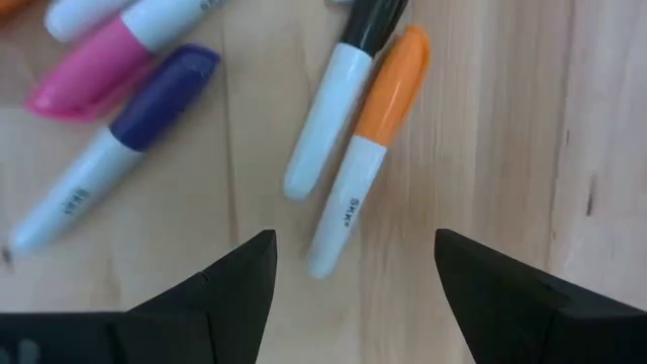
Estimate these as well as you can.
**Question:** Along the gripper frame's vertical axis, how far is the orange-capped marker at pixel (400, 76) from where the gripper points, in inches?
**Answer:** Up by 2.0 inches.

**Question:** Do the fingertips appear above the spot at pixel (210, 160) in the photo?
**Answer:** No.

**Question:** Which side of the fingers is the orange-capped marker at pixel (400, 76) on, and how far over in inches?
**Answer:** Right by 0.5 inches.

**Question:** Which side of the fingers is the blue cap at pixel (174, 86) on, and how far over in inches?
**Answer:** Left by 2.2 inches.

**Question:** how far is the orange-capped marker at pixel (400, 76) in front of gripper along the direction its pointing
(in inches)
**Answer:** 0.5 inches.

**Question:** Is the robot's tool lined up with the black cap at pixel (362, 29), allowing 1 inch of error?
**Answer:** No.

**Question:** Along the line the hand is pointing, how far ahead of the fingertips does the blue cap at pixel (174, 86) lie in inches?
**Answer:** 0.2 inches.

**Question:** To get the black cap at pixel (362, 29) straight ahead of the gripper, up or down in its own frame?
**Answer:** Up.

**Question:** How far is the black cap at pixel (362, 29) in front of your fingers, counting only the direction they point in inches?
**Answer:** 0.5 inches.

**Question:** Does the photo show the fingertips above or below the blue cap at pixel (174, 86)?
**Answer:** Below.

